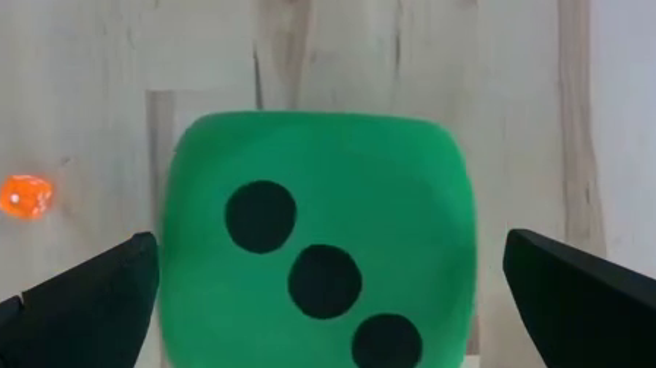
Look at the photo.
sensor-to-bright green die at <317, 269> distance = 112 mm.
camera depth of the surface at <507, 28> = 188 mm.
camera-to-surface at <43, 159> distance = 183 mm.
the bright green die at <317, 269> to the surface at <507, 28> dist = 132 mm.
the surface at <237, 244> observed depth = 111 mm.
